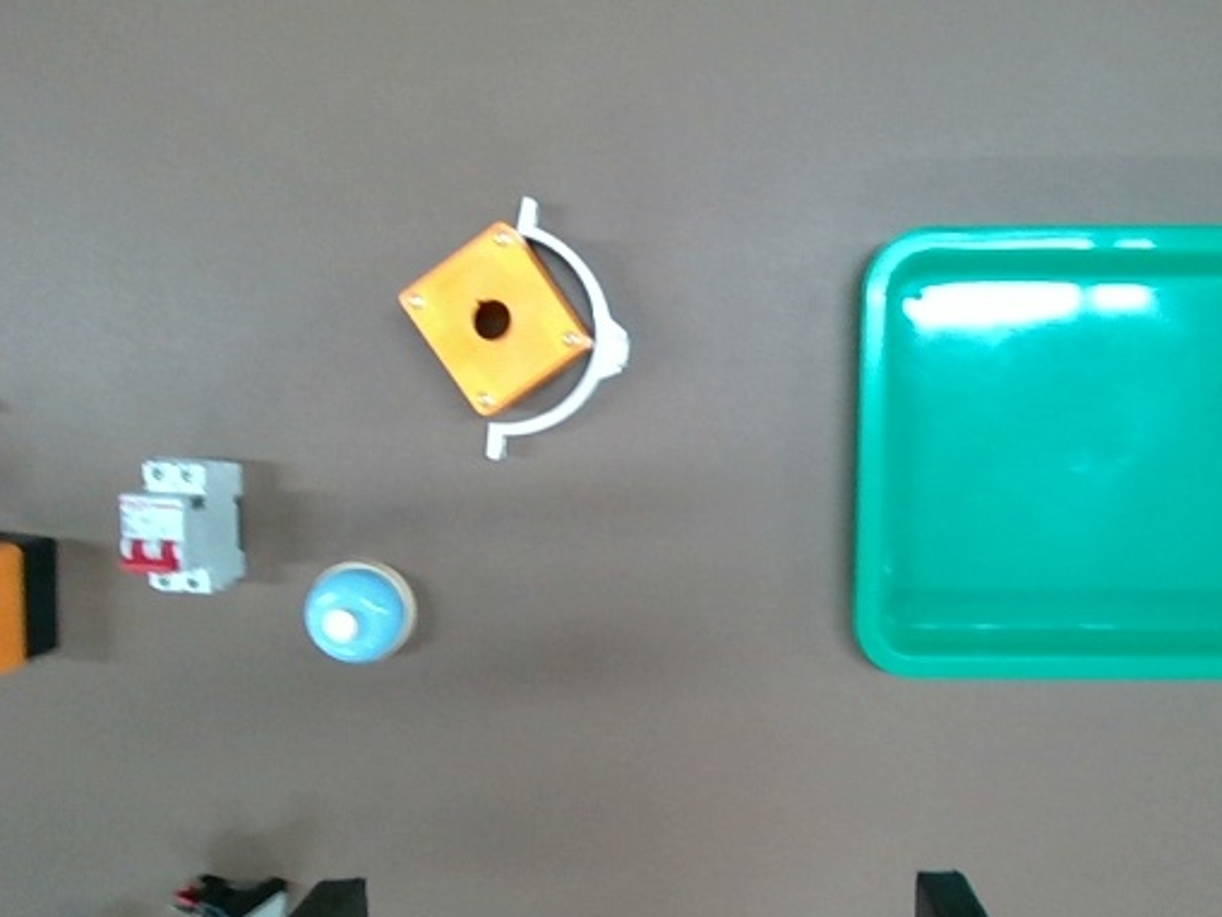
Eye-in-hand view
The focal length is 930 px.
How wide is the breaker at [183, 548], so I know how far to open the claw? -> about 6.5 centimeters
